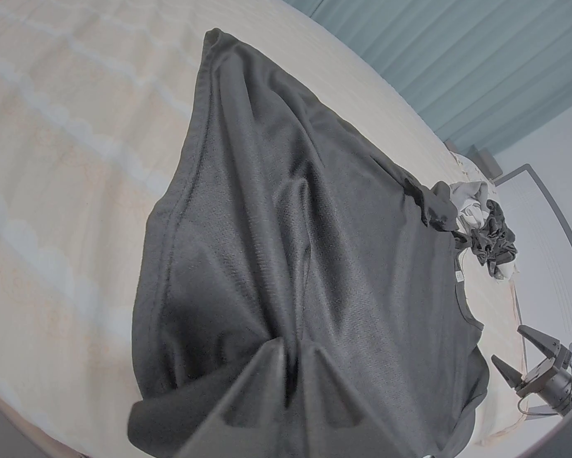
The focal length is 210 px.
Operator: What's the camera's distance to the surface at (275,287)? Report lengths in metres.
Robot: 0.116
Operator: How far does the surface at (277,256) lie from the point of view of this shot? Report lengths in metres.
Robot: 0.124
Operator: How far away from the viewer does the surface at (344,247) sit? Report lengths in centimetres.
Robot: 16.2
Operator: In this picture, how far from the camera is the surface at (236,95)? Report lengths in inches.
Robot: 7.1
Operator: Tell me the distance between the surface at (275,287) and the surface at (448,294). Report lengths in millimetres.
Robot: 297
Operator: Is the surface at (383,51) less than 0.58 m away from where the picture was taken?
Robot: no
